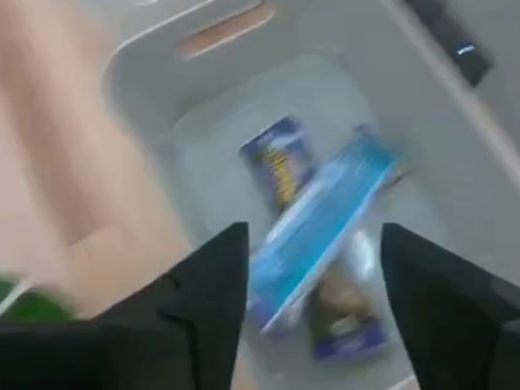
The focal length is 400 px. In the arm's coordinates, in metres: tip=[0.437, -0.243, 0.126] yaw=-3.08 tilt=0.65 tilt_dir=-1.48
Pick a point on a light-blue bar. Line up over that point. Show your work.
Light-blue bar: at (319, 235)
Spot straight below the gripper: (301, 262)
Offset right in the picture ≈ 0.010 m
Offset up in the picture ≈ 0.015 m
Picture right, in the arm's axes = (cos(yaw), sin(yaw)) = (cos(-3.08), sin(-3.08)) = (-0.998, -0.062)
Picture up, in the arm's axes = (-sin(yaw), cos(yaw)) = (0.062, -0.998)
Move = offset right × picture right + offset up × picture up = 0.010 × (-0.998, -0.062) + 0.015 × (0.062, -0.998) = (-0.009, -0.016) m
Target = tip + move = (0.437, -0.243) + (-0.009, -0.016) = (0.428, -0.259) m
Length of the move = √((-0.009)² + (-0.016)²) = 0.018 m
Lined up before moving (within 0.02 m)? 0.018 < 0.02, so yes
